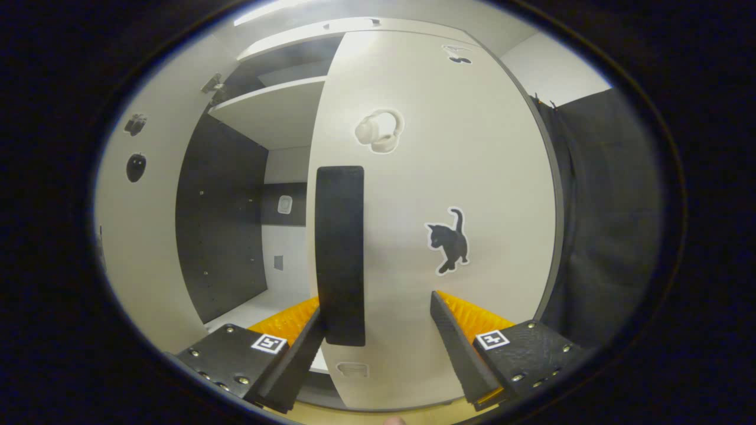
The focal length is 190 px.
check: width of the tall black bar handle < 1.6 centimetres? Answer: no
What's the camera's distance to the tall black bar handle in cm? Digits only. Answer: 10.8
